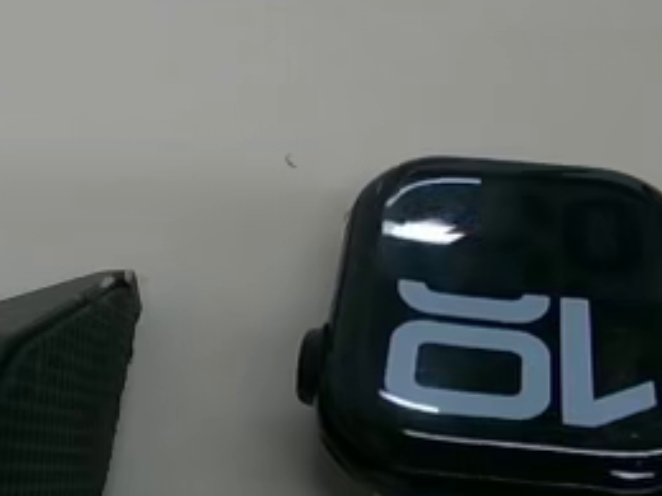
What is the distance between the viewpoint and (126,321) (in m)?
0.101

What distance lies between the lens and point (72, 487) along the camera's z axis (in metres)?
0.087

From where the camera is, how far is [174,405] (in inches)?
4.12

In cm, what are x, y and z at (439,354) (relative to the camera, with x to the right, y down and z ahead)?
(0.9, 0.9, 8.6)

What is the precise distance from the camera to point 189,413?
0.104 metres

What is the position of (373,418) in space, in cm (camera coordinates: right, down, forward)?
(0.3, 1.4, 8.3)

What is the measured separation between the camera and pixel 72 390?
0.088 meters

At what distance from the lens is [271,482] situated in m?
0.101

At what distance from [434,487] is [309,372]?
19 millimetres

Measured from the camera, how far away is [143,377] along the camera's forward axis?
10.6 centimetres

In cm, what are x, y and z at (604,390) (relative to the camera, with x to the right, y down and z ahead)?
(2.3, 1.2, 8.3)

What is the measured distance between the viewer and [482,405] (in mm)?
82

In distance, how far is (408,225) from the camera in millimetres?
96
